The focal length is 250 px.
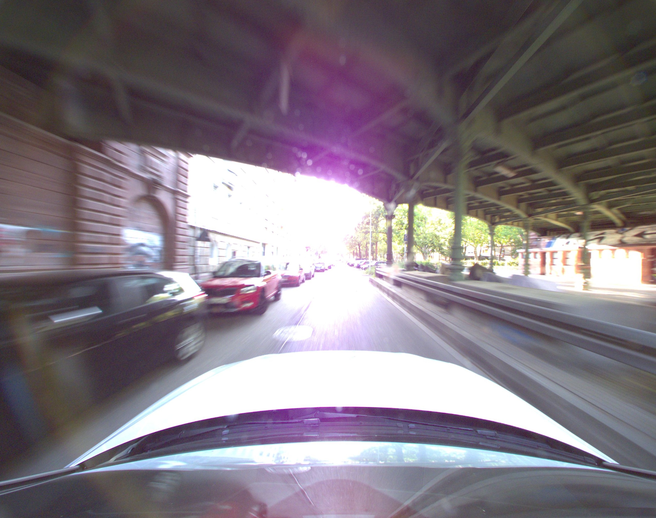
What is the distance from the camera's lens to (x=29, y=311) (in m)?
2.93

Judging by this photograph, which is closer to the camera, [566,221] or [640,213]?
[640,213]

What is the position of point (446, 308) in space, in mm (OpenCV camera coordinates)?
(2718, 1199, 5876)

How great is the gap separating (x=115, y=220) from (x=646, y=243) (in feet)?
98.1

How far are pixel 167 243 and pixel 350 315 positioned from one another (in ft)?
29.7

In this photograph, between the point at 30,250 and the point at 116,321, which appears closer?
the point at 116,321

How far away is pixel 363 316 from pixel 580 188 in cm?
1494

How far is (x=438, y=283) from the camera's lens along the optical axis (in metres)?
6.52

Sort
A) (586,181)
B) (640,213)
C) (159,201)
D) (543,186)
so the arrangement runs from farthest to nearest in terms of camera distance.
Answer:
(640,213) → (543,186) → (586,181) → (159,201)

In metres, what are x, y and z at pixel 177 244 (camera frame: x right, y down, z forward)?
(-7.00, -0.56, 11.06)

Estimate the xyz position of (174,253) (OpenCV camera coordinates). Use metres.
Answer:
(-7.03, -0.17, 10.94)

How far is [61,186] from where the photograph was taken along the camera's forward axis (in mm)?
6473

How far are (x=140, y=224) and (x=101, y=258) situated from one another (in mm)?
2596

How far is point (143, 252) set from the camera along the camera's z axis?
9.80 metres

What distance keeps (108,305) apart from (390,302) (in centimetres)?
760

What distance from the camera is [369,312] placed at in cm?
715

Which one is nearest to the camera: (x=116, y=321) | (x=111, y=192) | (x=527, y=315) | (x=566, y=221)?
(x=116, y=321)

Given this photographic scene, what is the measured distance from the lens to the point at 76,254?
22.2ft

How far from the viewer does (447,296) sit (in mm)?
5316

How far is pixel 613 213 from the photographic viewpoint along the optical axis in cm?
1896

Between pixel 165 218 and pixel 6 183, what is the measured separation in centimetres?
531

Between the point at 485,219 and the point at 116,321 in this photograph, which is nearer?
the point at 116,321

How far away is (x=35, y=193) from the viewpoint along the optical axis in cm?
589
